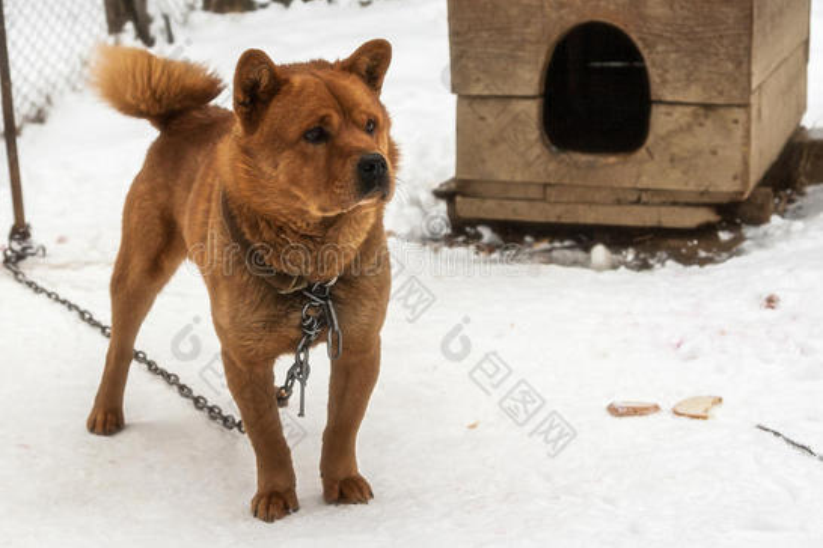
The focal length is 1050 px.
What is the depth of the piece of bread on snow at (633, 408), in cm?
358.8
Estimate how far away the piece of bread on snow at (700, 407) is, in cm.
356.2
